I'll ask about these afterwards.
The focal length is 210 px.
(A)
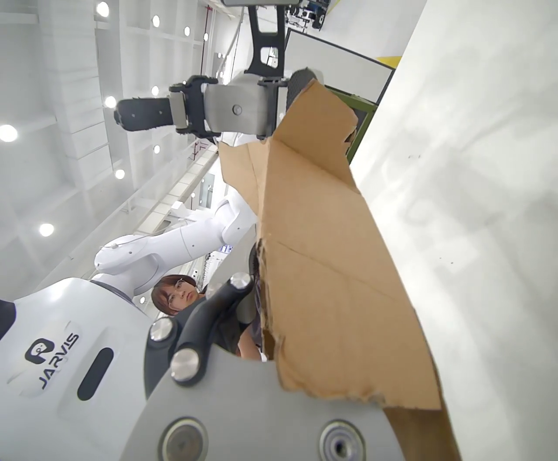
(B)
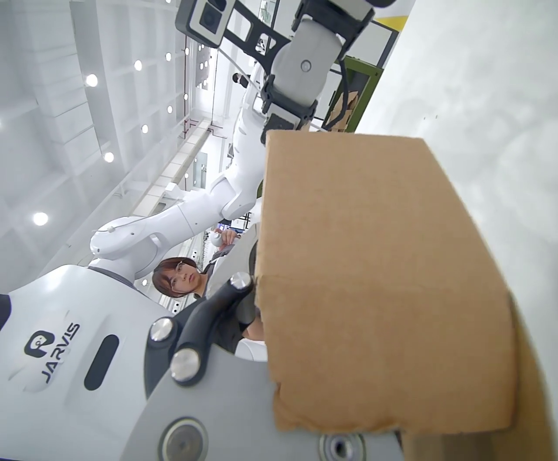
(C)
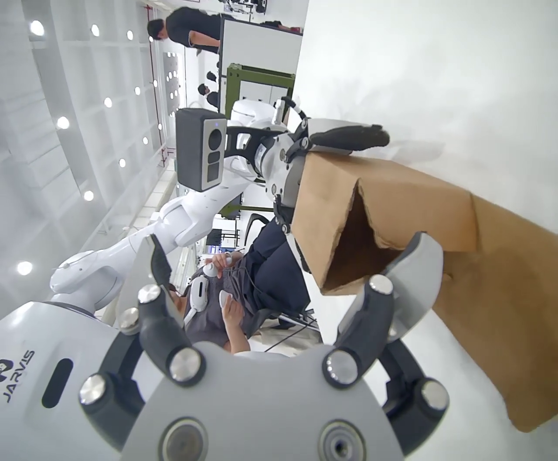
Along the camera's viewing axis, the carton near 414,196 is 0.11 metres out.
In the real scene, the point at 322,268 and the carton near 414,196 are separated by 0.07 metres, point to point.
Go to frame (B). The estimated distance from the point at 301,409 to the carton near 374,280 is 0.04 metres.
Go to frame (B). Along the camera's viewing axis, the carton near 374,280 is 0.05 metres out.
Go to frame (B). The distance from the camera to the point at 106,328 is 0.28 metres.
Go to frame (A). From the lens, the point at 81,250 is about 3.85 metres away.
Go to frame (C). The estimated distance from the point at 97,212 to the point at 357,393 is 6.07 metres.
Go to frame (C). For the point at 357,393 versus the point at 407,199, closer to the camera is the point at 357,393.
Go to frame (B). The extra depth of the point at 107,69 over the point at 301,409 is 3.66 metres.
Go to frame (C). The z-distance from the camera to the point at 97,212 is 4.57 metres.
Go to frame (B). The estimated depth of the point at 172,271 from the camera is 0.92 metres.
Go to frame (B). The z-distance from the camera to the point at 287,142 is 0.09 metres.
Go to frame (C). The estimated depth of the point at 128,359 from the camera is 0.07 metres.
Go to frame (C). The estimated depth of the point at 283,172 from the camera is 0.21 metres.
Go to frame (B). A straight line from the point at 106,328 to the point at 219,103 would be 6.96 metres long.
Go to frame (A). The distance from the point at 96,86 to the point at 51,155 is 1.53 metres.
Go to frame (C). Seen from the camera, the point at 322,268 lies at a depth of 0.14 metres.
